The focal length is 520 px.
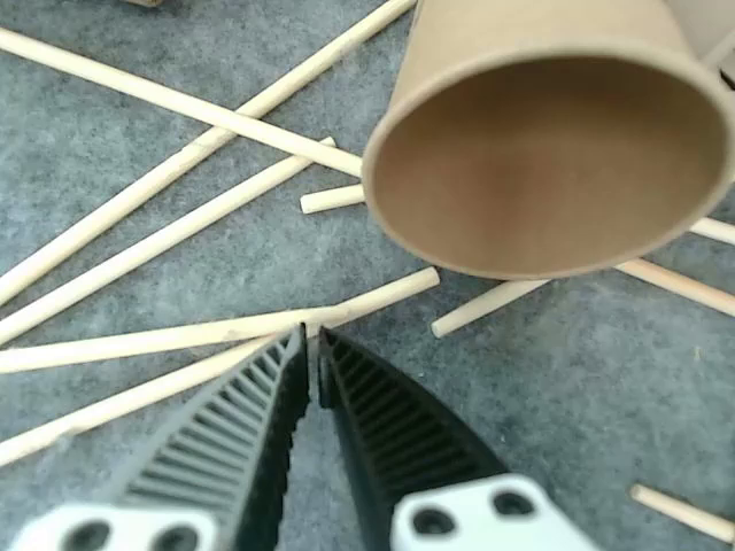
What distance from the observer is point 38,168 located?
0.485 ft

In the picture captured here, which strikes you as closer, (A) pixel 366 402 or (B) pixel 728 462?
(A) pixel 366 402

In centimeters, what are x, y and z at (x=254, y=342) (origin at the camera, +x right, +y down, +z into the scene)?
(-3.0, 1.7, 14.2)

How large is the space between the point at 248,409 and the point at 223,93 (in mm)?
99

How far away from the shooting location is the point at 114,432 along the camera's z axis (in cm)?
14.1

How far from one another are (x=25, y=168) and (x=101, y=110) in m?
0.027

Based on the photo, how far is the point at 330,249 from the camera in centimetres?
14.7

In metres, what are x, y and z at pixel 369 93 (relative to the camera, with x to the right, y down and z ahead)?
(0.001, -0.056, 0.156)

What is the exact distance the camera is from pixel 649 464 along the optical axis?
0.465ft

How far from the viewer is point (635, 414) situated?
144mm

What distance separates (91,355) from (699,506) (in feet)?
0.556

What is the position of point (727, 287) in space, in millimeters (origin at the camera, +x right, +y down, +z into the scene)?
(105, 2, 150)

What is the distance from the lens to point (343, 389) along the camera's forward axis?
107mm

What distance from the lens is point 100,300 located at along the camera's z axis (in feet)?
0.469

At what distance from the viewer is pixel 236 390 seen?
0.105 meters

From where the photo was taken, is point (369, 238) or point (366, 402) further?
point (369, 238)

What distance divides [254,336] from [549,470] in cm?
8.8

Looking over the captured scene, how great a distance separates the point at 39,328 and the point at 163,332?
1.32 inches

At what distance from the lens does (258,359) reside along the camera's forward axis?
115mm

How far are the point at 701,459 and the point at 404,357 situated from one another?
0.086 metres
